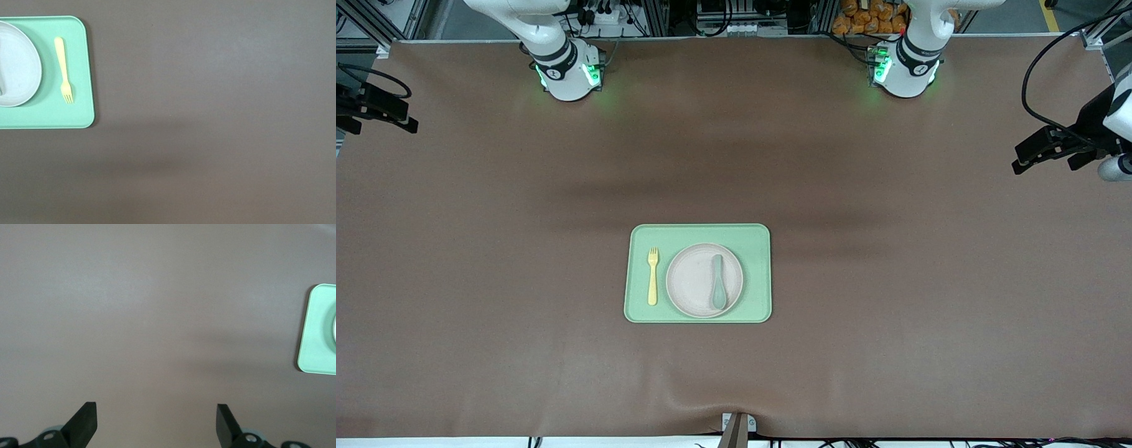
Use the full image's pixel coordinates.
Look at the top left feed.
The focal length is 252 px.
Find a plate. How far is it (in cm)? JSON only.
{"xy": [13, 62], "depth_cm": 60.8}
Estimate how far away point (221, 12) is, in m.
0.57
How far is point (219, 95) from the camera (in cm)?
61.5
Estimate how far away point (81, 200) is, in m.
0.70
